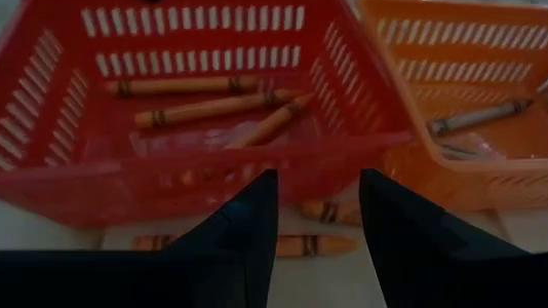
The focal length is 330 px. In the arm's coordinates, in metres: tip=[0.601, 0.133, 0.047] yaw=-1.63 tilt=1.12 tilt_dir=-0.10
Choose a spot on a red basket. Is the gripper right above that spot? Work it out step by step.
Red basket: at (177, 180)
Going straight down, the gripper lands at: (302, 240)
Gap right in the image: about -0.049 m
Gap up in the image: about 0.005 m
Image right, in the arm's axes = (cos(yaw), sin(yaw)) = (cos(-1.63), sin(-1.63)) = (-0.059, -0.998)
Image up, in the arm's axes = (-sin(yaw), cos(yaw)) = (0.998, -0.059)
Move = gap right * image right + gap up * image up = -0.049 * (-0.059, -0.998) + 0.005 * (0.998, -0.059) = (0.008, 0.049) m
New position = tip + move = (0.601, 0.133) + (0.008, 0.049) = (0.609, 0.182) m
Distance to move = sqrt(0.008^2 + 0.049^2) = 0.050 m
Lined up (within 0.02 m)? 0.050 >= 0.02, so no
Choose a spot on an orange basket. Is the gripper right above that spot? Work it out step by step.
Orange basket: at (490, 185)
Going straight down, the gripper lands at: (302, 240)
Gap right in the image: about 0.071 m
Gap up in the image: about 0.010 m
Image right, in the arm's axes = (cos(yaw), sin(yaw)) = (cos(-1.63), sin(-1.63)) = (-0.059, -0.998)
Image up, in the arm's axes = (-sin(yaw), cos(yaw)) = (0.998, -0.059)
Move = gap right * image right + gap up * image up = 0.071 * (-0.059, -0.998) + 0.010 * (0.998, -0.059) = (0.006, -0.071) m
New position = tip + move = (0.601, 0.133) + (0.006, -0.071) = (0.607, 0.062) m
Distance to move = sqrt(0.006^2 + (-0.071)^2) = 0.071 m
Lined up (within 0.02 m)? 0.071 >= 0.02, so no
